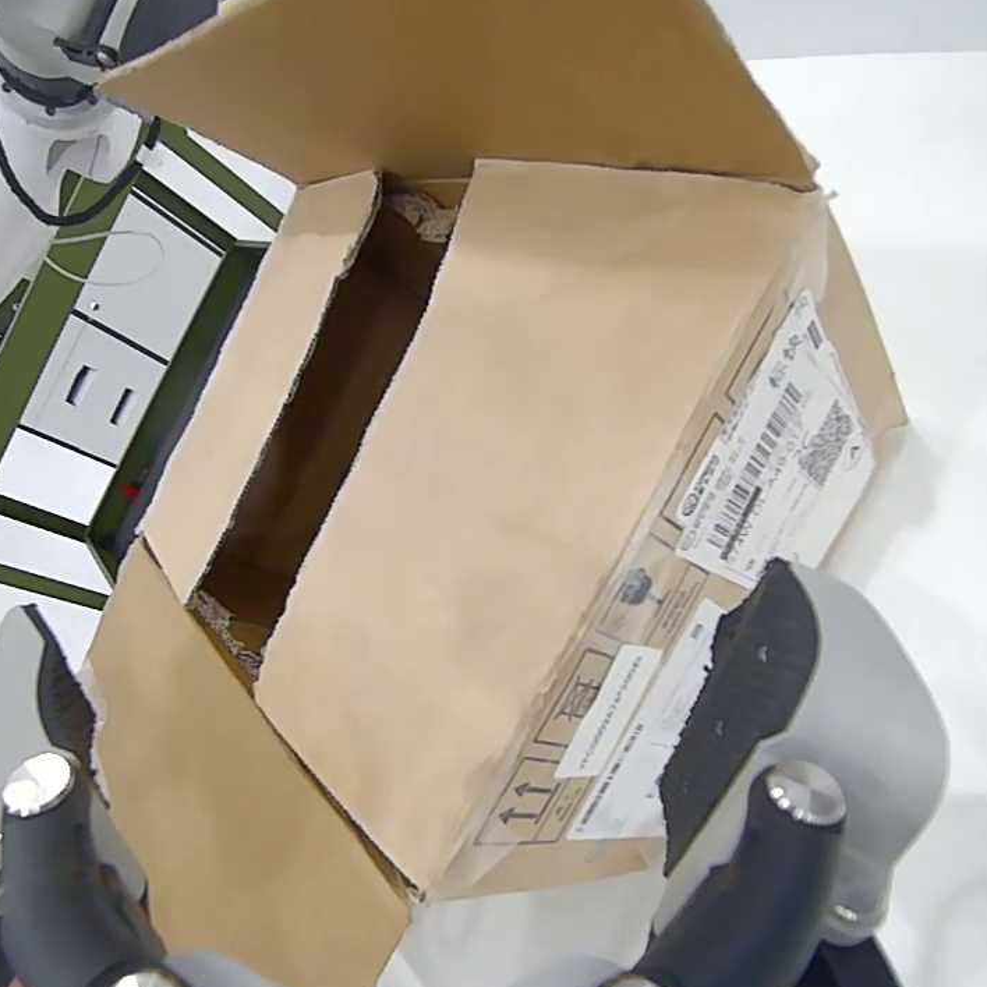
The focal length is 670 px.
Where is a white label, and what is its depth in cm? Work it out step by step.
Location: (628, 679)
Edges: (576, 777), (645, 647)
Apparent size = √((645 - 576)² + (777 - 647)²) = 147 px
True size ≈ 5.0 cm
Depth = focal length × true size / apparent size = 670 × 5.0 / 147 = 22.8 cm
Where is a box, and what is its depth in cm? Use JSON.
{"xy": [554, 357], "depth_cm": 21.3}
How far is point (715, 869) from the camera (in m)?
0.070
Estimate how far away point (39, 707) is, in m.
0.090
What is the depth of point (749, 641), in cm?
8.8
